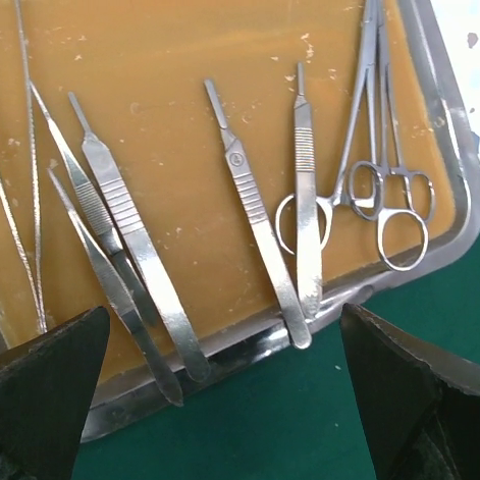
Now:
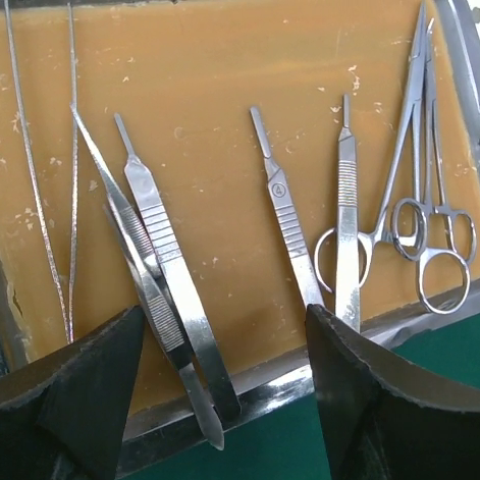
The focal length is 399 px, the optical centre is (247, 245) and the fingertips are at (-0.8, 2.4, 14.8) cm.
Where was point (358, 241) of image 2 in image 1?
[317, 205]
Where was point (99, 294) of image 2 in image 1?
[66, 267]
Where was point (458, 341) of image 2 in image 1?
[420, 297]
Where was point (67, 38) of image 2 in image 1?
[15, 18]
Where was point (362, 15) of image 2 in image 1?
out of view
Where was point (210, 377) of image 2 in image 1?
[179, 341]
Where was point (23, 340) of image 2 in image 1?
out of view
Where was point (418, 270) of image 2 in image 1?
[377, 230]
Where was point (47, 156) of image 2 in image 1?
[5, 137]
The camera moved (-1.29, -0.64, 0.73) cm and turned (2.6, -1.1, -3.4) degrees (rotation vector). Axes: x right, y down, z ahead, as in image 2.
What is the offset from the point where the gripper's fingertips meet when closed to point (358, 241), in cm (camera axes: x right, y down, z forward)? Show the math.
In image 1: (317, 205)
Lens distortion: small
With the camera's turn undone = (317, 205) rotated by (-2.6, 1.1, 3.4) degrees = (326, 228)
Disparity in x = 326 − 358 = -32 px
Pixels from centre = 326 − 247 = 79 px
Depth = (focal length × move right − pixels from centre × move ahead) ÷ disparity = (399 × (-1.29) − 79 × 0.73) ÷ (-32) = (-514.71 − 57.67) ÷ (-32) = -572.38 ÷ (-32) = 17.9 cm
Right of the camera = (x − centre x) × depth ÷ focal length = (358 − 247) × 17.9 ÷ 399 = 5.0 cm
Down from the camera = (y − centre y) × depth ÷ focal length = (241 − 245) × 17.9 ÷ 399 = -0.2 cm
Offset = (right, down, depth) − fingertips = (5.0, -0.2, 17.9) − (-0.8, 2.4, 14.8) = (5.8, -2.6, 3.1) cm
Would the fingertips close on that exact spot? no
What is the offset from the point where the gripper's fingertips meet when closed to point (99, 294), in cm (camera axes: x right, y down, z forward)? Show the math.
In image 1: (66, 267)
Lens distortion: small
With the camera's turn undone = (66, 267) rotated by (-2.6, 1.1, 3.4) degrees = (73, 274)
Disparity in x = 73 − 99 = -26 px
Pixels from centre = 73 − 247 = -174 px
Depth = (focal length × move right − pixels from centre × move ahead) ÷ disparity = (399 × (-1.29) − (-174) × 0.73) ÷ (-26) = (-514.71 − (-127.02)) ÷ (-26) = -387.69 ÷ (-26) = 14.9 cm
Right of the camera = (x − centre x) × depth ÷ focal length = (99 − 247) × 14.9 ÷ 399 = -5.5 cm
Down from the camera = (y − centre y) × depth ÷ focal length = (294 − 245) × 14.9 ÷ 399 = 1.8 cm
Offset = (right, down, depth) − fingertips = (-5.5, 1.8, 14.9) − (-0.8, 2.4, 14.8) = (-4.7, -0.6, 0.1) cm
Would the fingertips close on that exact spot? maybe
